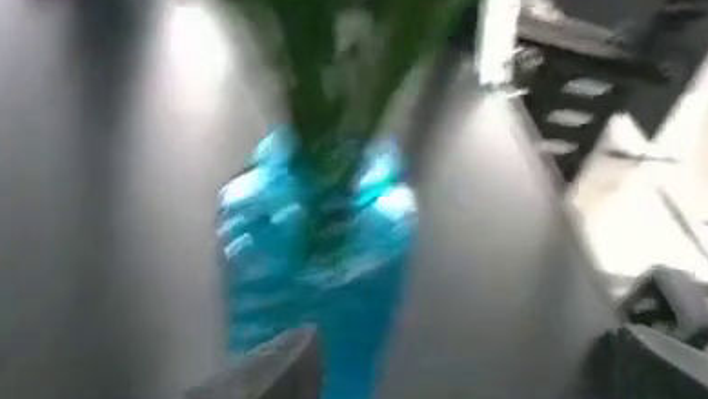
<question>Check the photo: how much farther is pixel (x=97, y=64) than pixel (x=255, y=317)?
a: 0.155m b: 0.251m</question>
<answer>b</answer>
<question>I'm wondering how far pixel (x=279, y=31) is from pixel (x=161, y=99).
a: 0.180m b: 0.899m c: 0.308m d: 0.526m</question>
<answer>c</answer>
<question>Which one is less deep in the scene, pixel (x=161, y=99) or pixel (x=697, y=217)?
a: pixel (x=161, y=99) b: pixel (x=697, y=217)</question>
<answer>a</answer>
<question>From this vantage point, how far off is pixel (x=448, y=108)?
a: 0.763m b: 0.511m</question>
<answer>b</answer>
